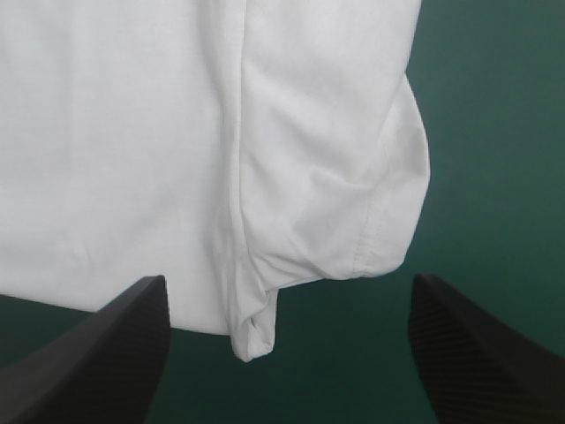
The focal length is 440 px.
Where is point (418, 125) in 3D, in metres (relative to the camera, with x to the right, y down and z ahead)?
(0.068, -0.033, 0.220)

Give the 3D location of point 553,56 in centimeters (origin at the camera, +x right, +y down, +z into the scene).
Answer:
(13.0, -6.5, 21.2)

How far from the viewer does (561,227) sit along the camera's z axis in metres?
0.226

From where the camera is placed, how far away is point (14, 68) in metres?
0.224

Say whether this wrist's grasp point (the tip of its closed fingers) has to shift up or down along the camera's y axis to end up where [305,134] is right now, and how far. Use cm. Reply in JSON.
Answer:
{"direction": "up", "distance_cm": 6.1}

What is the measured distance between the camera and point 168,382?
0.835 feet

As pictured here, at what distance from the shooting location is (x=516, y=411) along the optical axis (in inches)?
2.76

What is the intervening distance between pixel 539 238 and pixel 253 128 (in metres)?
0.158

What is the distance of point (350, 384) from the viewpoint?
249 mm

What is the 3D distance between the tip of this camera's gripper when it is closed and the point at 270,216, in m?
0.102

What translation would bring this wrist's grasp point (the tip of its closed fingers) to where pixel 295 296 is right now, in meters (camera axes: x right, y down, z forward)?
(0.006, 0.026, 0.119)

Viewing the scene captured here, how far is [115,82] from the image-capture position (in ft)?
0.734

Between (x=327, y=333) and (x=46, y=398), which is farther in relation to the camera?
(x=327, y=333)

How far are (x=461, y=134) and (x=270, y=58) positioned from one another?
0.103m

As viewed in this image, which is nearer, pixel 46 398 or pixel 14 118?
pixel 46 398

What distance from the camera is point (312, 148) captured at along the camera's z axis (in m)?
0.225

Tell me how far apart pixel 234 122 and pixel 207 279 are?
0.285 ft

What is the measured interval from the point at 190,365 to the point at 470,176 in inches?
7.31

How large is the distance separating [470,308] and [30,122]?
0.741 ft

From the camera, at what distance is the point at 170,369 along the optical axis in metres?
0.253

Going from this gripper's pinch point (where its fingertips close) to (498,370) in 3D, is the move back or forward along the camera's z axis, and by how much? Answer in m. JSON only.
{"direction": "back", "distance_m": 0.046}

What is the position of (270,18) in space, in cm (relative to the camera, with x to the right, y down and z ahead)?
(-0.5, -8.3, 21.1)

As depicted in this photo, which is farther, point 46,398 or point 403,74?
point 403,74

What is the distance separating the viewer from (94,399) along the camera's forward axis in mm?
79

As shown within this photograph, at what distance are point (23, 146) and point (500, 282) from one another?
26.2cm
